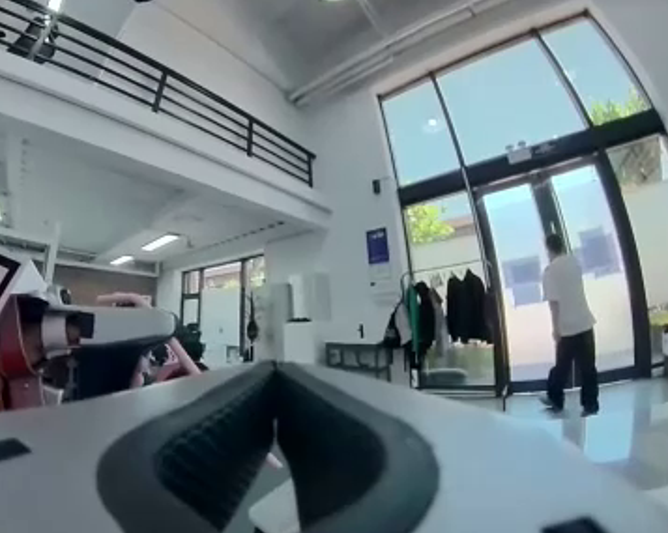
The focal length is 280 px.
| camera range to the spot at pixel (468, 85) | 11.1 ft |
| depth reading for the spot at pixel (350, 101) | 13.2 ft |
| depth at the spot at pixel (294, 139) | 13.4 ft |
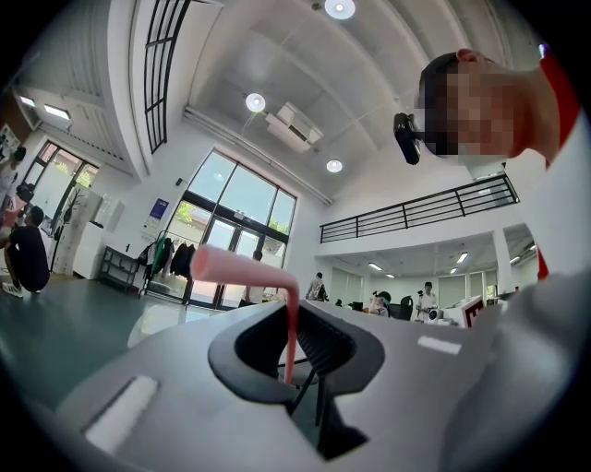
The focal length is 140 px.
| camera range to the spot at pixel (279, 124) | 10.9 ft |
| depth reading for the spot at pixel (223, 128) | 10.2 ft |
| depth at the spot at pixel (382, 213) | 12.6 ft |
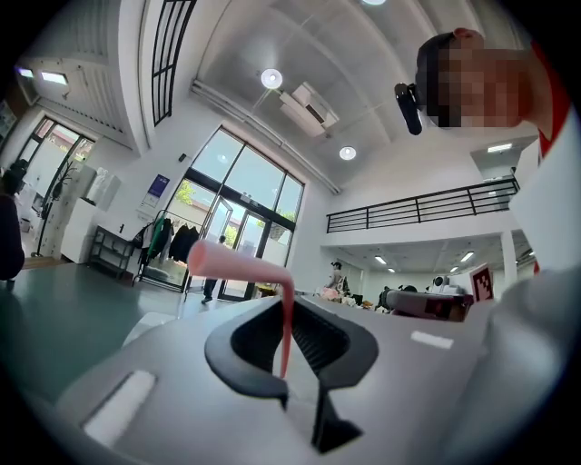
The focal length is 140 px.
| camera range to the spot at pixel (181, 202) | 8.2 ft |
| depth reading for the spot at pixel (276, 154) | 13.0 ft |
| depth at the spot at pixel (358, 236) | 13.3 ft |
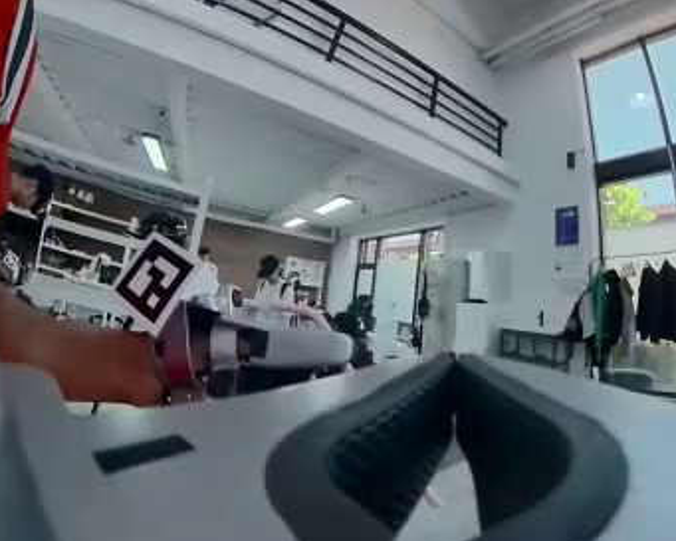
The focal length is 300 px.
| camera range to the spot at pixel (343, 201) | 13.9 ft |
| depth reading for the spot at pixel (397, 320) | 17.0 ft |
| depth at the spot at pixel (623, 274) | 6.7 ft |
